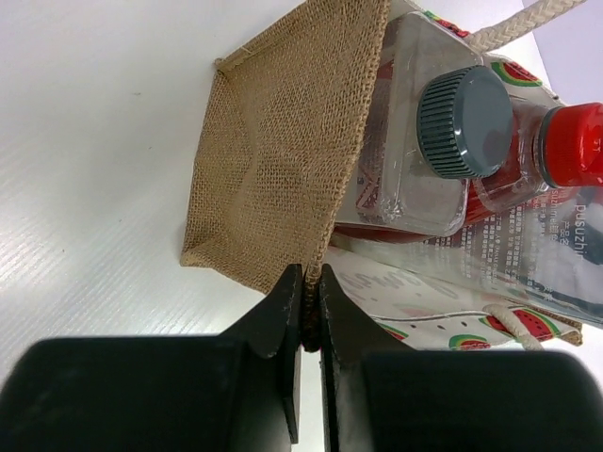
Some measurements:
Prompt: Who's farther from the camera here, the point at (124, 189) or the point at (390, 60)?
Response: The point at (124, 189)

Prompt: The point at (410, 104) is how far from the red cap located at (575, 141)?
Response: 6.0 cm

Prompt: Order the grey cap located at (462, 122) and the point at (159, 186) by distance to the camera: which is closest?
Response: The grey cap located at (462, 122)

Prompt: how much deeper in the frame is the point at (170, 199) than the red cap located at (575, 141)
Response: 11.0 cm

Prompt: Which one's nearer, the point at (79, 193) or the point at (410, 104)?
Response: The point at (410, 104)

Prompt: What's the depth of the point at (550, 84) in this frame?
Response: 49.2 cm

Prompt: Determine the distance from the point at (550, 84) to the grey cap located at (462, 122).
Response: 50.3 cm

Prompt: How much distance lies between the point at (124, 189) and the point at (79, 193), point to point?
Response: 2.4 cm

